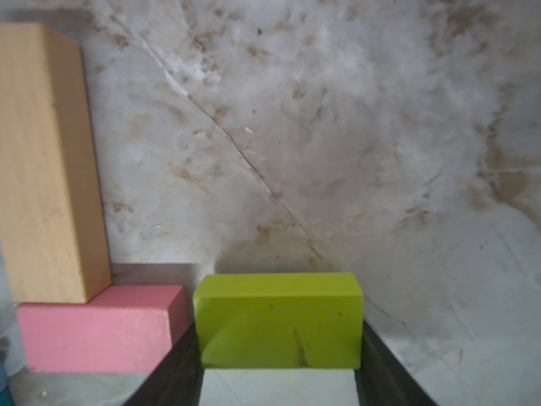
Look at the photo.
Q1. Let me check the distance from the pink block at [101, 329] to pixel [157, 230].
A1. Roughly 4.0 cm.

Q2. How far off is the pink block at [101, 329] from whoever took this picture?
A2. Roughly 9.1 cm.

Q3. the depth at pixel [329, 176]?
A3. Roughly 8.9 cm.

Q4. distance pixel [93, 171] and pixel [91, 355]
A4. Roughly 6.8 cm.

